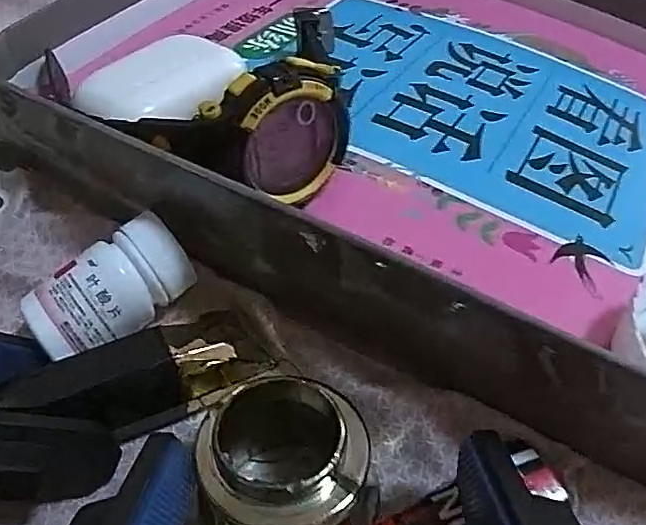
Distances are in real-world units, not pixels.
Q: Give me the direct distance from point (208,89) to point (452,131).
A: 8.5 centimeters.
Q: Is the camera closer to point (2,488) than to point (103,375)? Reply YES or NO.
A: YES.
Q: Tell me which of point (240,520) and point (452,131) is more distant from the lens.
A: Point (452,131).
